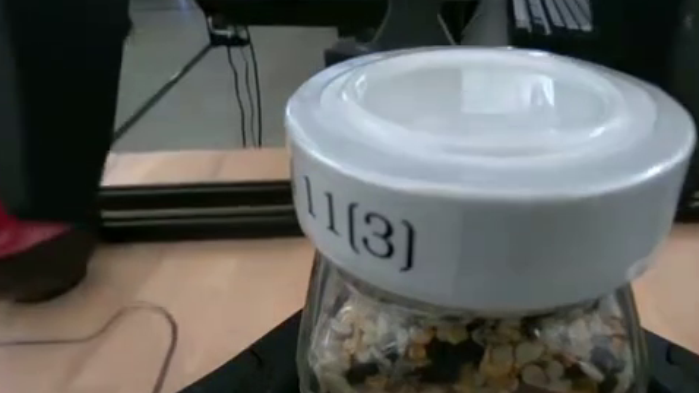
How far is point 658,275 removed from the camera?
0.355 meters

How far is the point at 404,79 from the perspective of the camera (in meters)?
0.064

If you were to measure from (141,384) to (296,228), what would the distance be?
175 mm

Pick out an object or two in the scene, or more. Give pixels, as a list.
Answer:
- glass jar (486, 244)

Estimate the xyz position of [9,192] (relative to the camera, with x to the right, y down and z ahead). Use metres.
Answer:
(-0.045, 0.000, 0.067)

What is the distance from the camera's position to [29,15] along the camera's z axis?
6.6 centimetres

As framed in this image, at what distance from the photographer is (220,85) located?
320.1 cm

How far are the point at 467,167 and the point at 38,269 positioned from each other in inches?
15.70

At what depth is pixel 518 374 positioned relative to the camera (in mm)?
53

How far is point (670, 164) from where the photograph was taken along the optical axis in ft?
0.148

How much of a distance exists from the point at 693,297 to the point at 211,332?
36.3 cm

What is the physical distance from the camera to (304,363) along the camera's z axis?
0.206 ft

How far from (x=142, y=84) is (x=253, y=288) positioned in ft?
10.797

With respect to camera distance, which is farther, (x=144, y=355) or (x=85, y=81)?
(x=144, y=355)

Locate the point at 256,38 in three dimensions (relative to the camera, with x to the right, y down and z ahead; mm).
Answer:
(-156, -269, 842)

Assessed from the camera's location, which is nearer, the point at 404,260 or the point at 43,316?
the point at 404,260

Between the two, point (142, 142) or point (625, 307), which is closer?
point (625, 307)

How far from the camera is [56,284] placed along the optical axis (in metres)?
0.381
